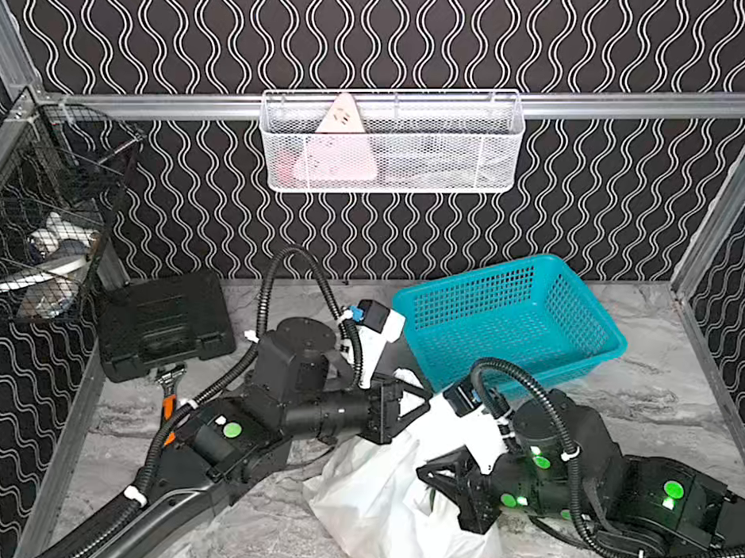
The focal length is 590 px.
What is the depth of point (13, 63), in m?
0.882
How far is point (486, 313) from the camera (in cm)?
116.2
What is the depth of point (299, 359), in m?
0.527
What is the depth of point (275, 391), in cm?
53.2
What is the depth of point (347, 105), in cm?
90.3
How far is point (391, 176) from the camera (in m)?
0.919
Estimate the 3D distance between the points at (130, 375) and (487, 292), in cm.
67.4
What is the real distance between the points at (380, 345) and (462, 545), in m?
0.268
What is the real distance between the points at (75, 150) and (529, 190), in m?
0.811
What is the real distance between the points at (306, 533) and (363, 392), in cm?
38.2
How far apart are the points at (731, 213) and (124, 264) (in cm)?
119.5
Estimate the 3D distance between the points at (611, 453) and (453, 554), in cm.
26.6
